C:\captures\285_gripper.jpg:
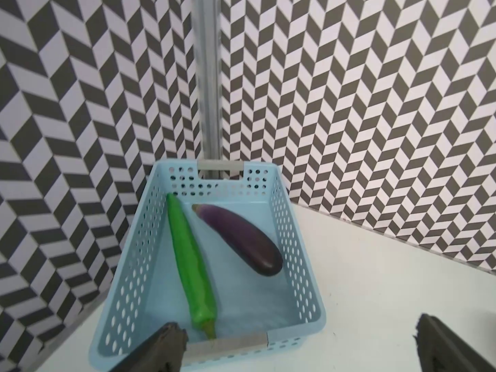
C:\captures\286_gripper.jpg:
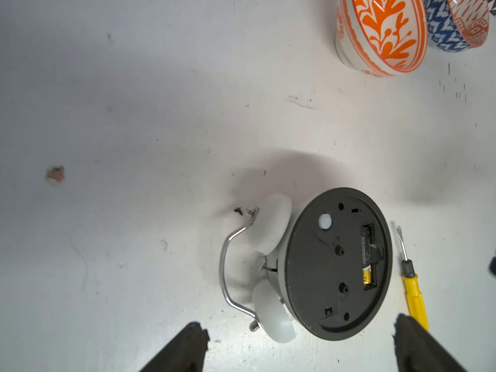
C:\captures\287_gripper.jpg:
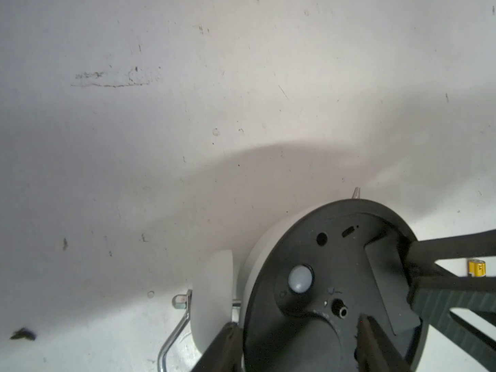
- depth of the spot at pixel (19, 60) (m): 0.130
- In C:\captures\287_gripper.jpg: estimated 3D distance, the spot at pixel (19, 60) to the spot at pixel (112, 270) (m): 0.106
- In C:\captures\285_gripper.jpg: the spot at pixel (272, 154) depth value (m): 0.465
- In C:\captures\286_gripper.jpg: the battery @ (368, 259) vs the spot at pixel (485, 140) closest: battery @ (368, 259)
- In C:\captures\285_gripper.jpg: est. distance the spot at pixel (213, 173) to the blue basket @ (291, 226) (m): 0.192
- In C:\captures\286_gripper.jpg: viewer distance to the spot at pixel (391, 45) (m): 0.261
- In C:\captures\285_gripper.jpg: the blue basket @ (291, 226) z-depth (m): 0.336
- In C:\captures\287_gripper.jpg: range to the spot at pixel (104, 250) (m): 0.134
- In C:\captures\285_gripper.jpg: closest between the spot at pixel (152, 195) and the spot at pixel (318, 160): spot at pixel (152, 195)
